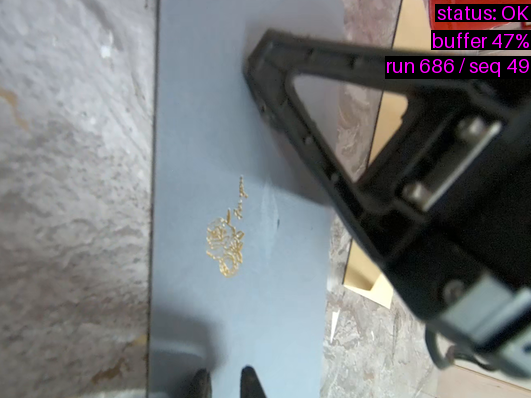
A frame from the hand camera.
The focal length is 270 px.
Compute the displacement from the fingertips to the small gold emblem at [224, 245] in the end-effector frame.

1 mm to the left / 37 mm up / 22 mm forward

